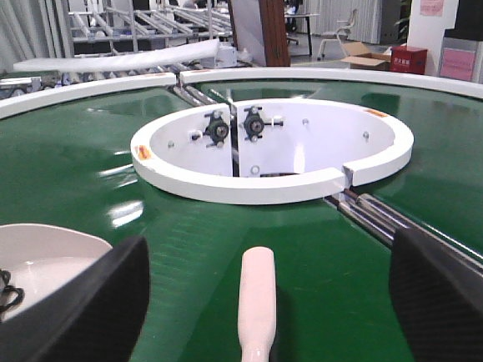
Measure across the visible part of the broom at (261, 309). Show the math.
Real size ≈ 3.8 cm
Endpoints: (238, 308), (276, 310)
Size in pixels = √((276 − 238)² + (310 − 308)²) = 38 px
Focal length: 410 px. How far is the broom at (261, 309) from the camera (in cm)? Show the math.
Depth = focal length × real size / size in pixels = 410 × 3.8 / 38 = 41.0 cm
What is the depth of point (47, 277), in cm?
54.3
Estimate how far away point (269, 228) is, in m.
0.647
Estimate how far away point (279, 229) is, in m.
0.642
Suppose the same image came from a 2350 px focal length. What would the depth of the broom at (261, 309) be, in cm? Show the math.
Depth = focal length × real size / size in pixels = 2350 × 3.8 / 38 = 235.0 cm
